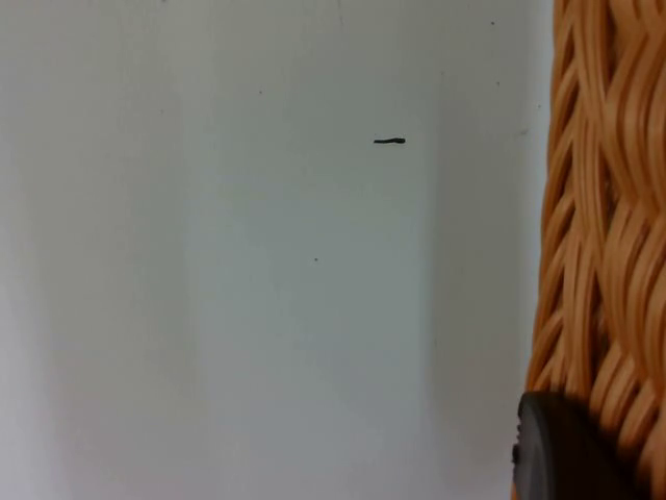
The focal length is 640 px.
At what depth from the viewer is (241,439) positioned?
0.27 m

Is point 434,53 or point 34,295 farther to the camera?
point 434,53

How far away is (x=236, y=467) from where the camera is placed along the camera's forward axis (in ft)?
0.88

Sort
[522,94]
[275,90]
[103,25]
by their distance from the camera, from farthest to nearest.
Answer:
[522,94] → [275,90] → [103,25]

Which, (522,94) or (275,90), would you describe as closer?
(275,90)

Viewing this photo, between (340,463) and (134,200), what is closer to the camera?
(134,200)

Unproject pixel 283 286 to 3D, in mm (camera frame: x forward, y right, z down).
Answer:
(259, -22, 10)

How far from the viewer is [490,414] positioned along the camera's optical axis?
0.32 meters

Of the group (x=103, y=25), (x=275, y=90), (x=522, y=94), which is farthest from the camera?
(x=522, y=94)

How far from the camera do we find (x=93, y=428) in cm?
24.0

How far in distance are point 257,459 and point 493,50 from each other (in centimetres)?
20.0

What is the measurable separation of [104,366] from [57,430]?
0.093 ft

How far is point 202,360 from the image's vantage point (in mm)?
252

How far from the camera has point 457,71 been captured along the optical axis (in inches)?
10.54

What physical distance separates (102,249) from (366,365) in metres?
0.12

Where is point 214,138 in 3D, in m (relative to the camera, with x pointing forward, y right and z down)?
(0.235, -0.045, -0.045)

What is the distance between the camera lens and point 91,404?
238 millimetres

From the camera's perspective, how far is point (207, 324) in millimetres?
249

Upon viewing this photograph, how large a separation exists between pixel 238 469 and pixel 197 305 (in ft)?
0.24

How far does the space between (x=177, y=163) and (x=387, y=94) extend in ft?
0.29

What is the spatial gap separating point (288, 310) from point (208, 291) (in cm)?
3.5

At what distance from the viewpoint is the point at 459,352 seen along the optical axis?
30.3cm

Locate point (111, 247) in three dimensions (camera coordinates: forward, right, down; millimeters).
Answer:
(228, -80, -5)
